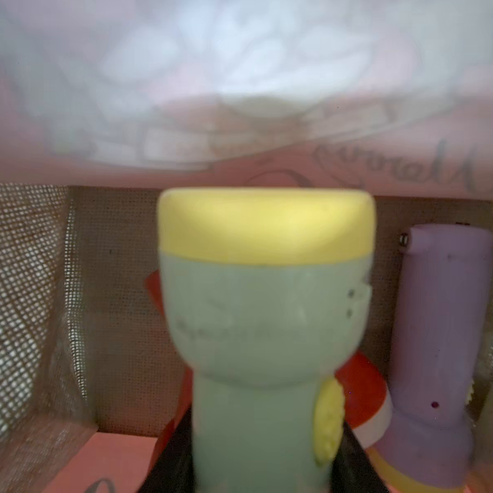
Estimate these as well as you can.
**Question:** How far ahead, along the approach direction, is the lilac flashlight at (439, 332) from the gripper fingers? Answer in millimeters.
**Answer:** About 33 millimeters.

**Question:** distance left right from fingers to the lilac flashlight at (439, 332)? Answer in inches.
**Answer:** For the lilac flashlight at (439, 332): 3.1 inches right.

